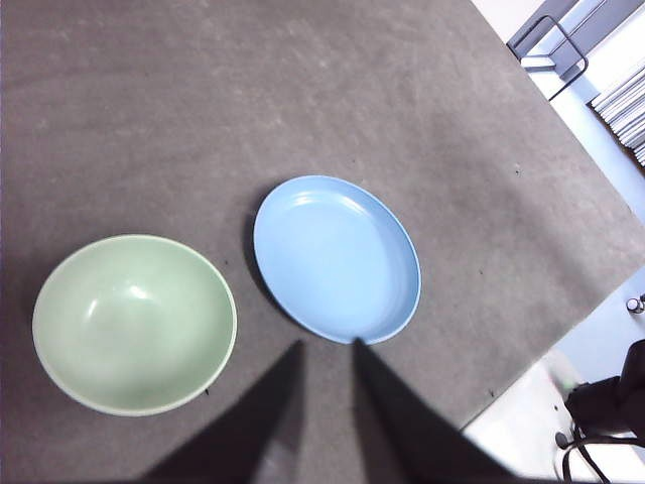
Give the depth of the green bowl @ (135, 320) relative to the camera.
Options: 57.7 cm | 37.9 cm | 24.9 cm | 16.3 cm
37.9 cm
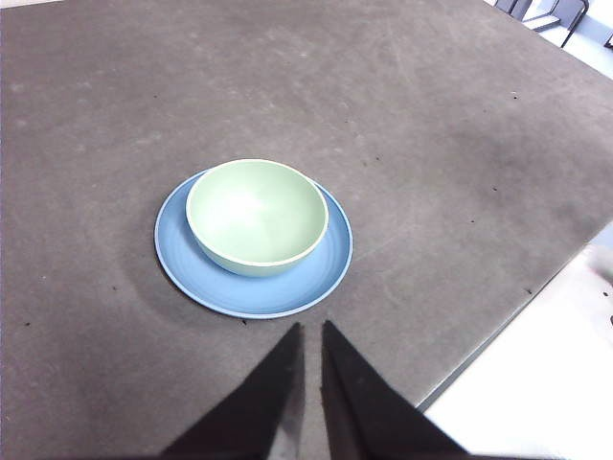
Give the depth of the blue plate @ (283, 294) relative to the camera.
Options: 20.8 cm | 42.9 cm | 88.6 cm
42.9 cm
